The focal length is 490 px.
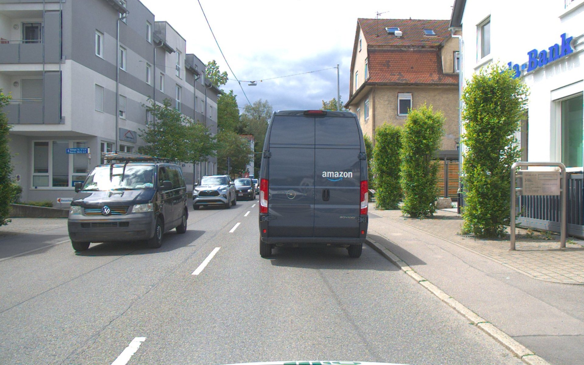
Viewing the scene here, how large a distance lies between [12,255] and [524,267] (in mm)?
10112

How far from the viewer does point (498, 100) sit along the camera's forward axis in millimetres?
11363

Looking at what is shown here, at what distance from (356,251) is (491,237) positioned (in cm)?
401

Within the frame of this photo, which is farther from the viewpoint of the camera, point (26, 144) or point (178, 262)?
point (26, 144)

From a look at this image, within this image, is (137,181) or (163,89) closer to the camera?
(137,181)

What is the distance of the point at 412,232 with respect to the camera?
13036mm

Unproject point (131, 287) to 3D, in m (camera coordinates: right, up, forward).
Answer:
(-2.29, -1.43, 6.79)

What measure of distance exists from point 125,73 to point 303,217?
25.5 meters

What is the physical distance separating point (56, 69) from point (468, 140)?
20868mm

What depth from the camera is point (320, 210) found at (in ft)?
28.6

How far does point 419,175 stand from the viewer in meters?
17.1

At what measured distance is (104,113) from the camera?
1095 inches

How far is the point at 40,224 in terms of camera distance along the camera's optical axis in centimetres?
1725

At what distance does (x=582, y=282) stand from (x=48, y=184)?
2734 centimetres

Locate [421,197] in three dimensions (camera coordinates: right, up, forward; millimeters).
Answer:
(4400, -619, 17327)

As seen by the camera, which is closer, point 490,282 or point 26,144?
point 490,282

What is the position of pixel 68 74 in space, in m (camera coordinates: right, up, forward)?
(-11.33, 4.98, 24.38)

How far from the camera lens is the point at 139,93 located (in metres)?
33.0

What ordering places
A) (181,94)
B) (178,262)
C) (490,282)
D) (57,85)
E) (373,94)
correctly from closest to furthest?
(490,282), (178,262), (57,85), (373,94), (181,94)

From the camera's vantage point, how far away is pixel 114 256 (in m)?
10.0

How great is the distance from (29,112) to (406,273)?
22.7 m

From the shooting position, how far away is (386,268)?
28.4 ft

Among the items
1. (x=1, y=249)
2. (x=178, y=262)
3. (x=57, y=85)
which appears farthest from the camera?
(x=57, y=85)
